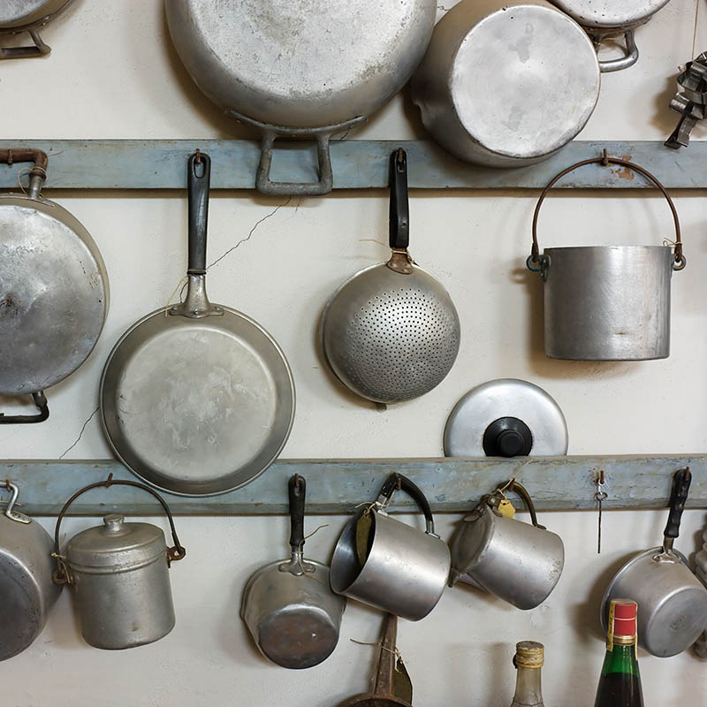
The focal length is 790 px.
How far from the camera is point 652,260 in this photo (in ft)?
3.66

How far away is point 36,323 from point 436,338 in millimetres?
565

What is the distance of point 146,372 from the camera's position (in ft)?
3.80

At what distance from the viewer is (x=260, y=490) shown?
1200 millimetres

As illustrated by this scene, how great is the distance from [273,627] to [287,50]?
2.66 feet

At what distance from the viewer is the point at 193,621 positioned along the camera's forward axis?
126 centimetres

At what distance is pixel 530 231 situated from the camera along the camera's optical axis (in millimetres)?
1256

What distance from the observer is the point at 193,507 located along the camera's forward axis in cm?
121

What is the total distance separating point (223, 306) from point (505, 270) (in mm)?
447

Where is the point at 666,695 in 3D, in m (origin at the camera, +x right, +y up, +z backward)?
(0.52, -0.57, -1.32)

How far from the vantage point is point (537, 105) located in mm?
1093

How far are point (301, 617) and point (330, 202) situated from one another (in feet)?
2.05

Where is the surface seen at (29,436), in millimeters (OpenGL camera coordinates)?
(-502, -128, -1229)

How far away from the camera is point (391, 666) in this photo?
124 centimetres

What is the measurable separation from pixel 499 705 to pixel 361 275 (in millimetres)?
742

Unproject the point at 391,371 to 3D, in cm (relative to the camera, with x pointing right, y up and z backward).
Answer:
(5, -3, -115)

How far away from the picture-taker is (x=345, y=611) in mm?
1272

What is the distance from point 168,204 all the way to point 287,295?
0.23 metres
